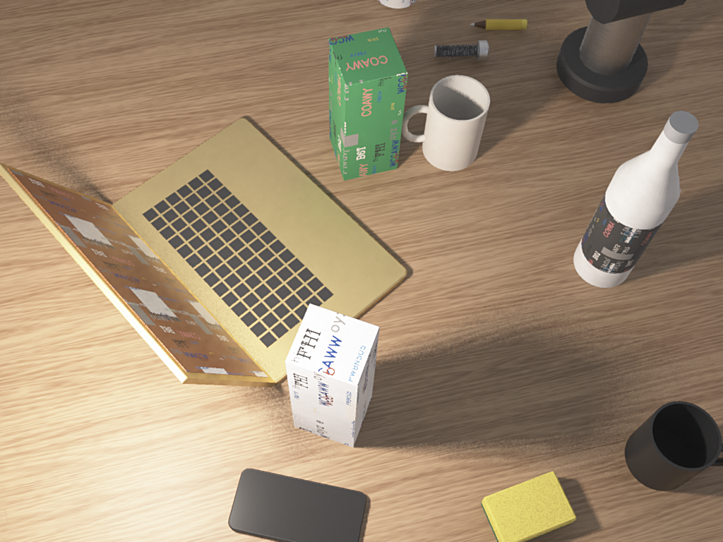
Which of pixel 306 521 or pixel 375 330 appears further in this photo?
pixel 306 521

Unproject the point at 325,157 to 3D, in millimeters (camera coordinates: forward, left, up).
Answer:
(1197, 52, 163)

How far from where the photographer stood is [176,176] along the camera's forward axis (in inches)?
45.65

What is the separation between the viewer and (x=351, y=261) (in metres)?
1.104

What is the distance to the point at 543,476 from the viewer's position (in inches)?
37.92

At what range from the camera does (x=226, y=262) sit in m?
1.097

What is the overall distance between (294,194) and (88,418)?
0.396 meters

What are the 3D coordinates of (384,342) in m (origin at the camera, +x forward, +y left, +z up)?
(1.063, -0.029, -0.091)

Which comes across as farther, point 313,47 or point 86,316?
point 313,47

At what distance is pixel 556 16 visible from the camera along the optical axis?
1341 millimetres

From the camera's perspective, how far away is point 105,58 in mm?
1273

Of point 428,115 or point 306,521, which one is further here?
point 428,115

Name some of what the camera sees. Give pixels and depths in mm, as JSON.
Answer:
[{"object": "box", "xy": [366, 101], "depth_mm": 1039}, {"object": "phone", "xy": [295, 509], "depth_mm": 954}]

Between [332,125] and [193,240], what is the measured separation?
0.820ft

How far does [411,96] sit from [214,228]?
1.203ft

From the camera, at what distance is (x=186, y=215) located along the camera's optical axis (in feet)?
3.704

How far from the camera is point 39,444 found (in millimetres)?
988

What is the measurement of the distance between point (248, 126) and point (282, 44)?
176 millimetres
